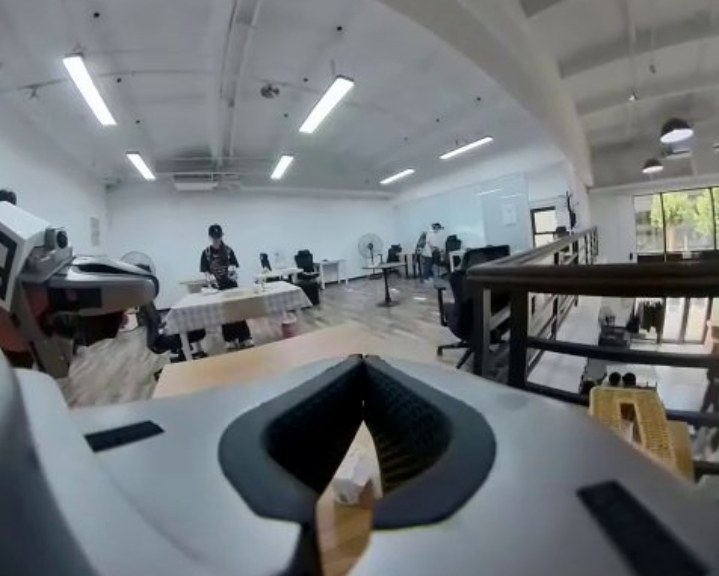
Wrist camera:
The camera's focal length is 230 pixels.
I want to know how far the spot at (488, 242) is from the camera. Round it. Maybe 5.4 m.
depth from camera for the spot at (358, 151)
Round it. About 5.7 m.
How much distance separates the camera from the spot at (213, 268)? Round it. Around 2.8 m.
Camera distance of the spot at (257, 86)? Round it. The camera is 2.5 m from the spot at (257, 86).
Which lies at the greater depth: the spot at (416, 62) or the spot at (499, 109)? The spot at (499, 109) is deeper.
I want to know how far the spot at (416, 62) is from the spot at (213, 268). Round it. Straight line: 4.3 m.
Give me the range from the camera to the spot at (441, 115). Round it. Close to 4.0 m.
